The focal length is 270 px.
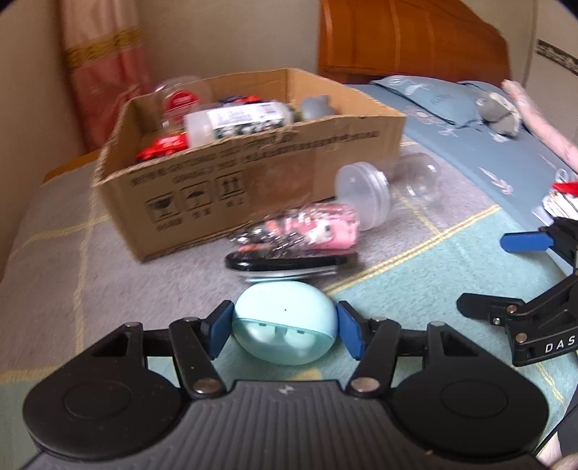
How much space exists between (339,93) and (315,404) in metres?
0.312

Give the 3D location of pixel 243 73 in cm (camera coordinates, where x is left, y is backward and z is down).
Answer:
(6.3, -33.5, -24.7)

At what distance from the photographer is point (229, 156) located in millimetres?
163

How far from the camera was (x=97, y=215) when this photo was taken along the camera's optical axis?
8.86 inches

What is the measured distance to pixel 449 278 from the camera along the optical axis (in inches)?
7.15

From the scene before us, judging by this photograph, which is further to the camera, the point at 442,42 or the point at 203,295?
the point at 442,42

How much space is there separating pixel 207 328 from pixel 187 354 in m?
0.029

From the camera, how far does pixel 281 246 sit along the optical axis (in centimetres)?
18.8

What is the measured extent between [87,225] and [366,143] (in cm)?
27.2

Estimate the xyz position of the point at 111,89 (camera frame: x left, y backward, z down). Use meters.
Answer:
(0.479, -0.535, -0.420)

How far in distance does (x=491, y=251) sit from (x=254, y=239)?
0.713 ft

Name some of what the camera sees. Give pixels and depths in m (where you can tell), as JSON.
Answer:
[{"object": "round mint case", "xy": [284, 327], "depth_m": 0.127}, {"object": "cardboard box", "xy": [253, 174], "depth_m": 0.181}, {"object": "blanket", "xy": [54, 275]}]

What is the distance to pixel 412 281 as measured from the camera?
0.181m

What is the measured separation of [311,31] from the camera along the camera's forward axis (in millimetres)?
893

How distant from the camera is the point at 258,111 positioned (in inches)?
7.63

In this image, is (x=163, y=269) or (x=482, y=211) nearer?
(x=163, y=269)

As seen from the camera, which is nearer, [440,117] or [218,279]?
[218,279]

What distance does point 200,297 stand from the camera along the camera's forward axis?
0.560 ft
